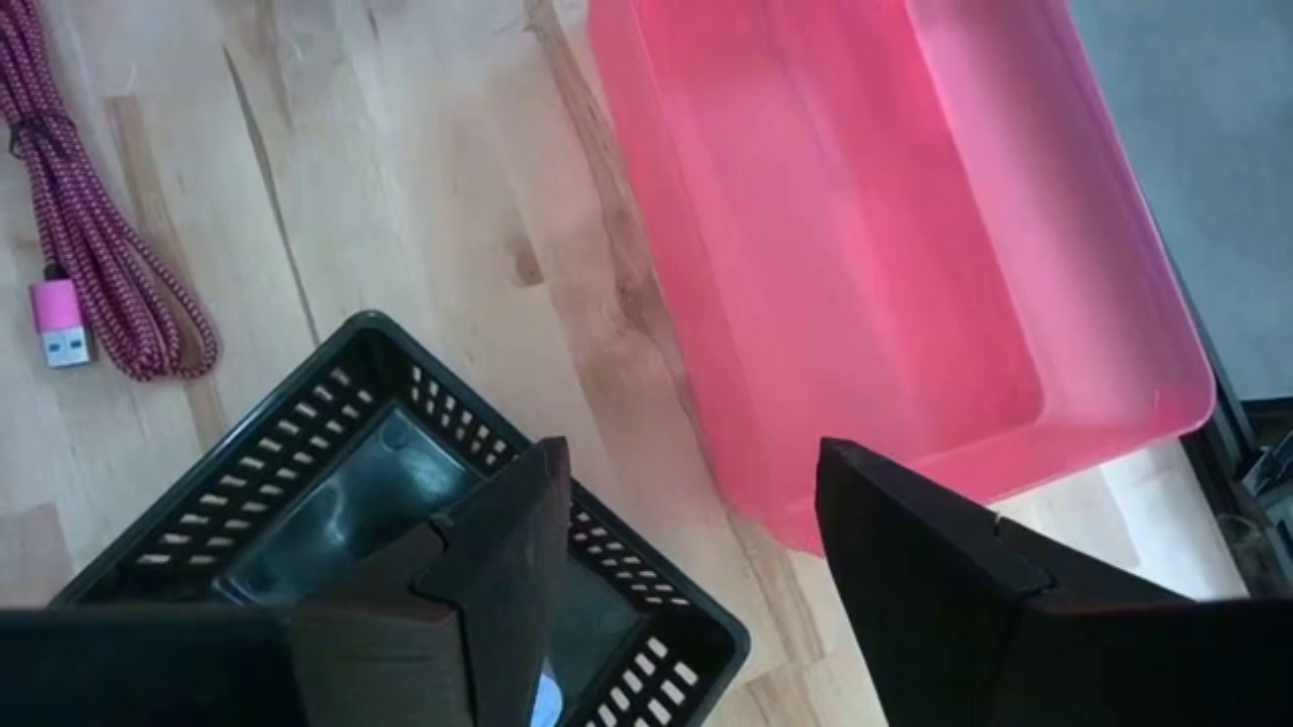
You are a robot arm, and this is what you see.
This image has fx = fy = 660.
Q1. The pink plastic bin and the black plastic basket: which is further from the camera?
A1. Looks like the pink plastic bin.

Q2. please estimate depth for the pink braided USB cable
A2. It's roughly 21.6 cm from the lens.

